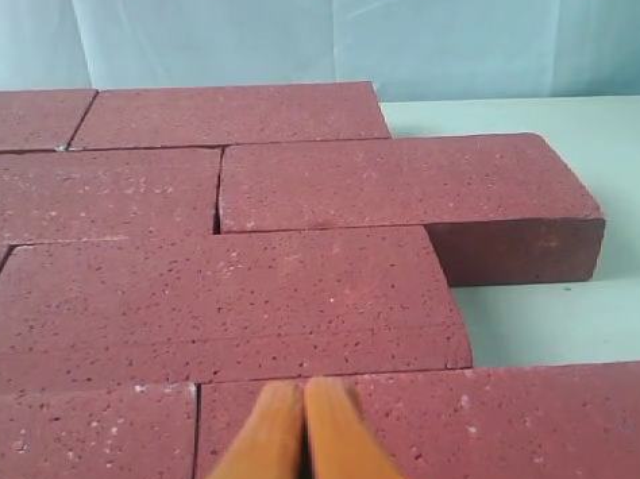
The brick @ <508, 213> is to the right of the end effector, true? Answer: Yes.
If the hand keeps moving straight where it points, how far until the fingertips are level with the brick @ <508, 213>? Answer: 28.2 centimetres.
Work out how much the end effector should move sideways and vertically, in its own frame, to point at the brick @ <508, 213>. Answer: 12.3 centimetres right / 4.7 centimetres down.
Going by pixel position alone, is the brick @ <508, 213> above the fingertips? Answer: Yes.
